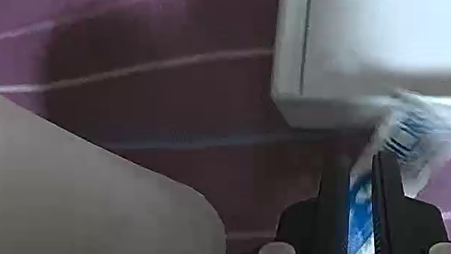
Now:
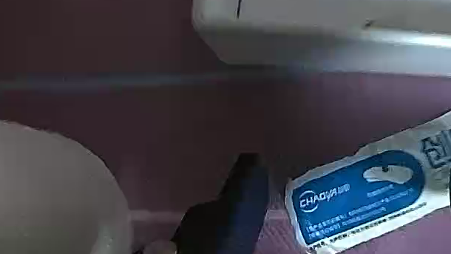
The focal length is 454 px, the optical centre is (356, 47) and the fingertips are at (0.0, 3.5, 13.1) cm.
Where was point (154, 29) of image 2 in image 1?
[236, 104]
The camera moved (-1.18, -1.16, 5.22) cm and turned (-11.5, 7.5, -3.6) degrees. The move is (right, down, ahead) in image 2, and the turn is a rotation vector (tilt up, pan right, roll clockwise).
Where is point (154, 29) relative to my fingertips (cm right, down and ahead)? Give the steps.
Same point in image 1: (236, 104)
Lens distortion: too large to triangulate
Estimated depth ≈ 13.6 cm
Right of the camera ≈ -6.5 cm
Down from the camera ≈ -0.6 cm
Offset = (right, down, depth) - fingertips = (-6.5, -0.6, 13.6) - (0.0, 3.5, 13.1) = (-6.5, -4.1, 0.5) cm
Would the fingertips close on that exact spot? no
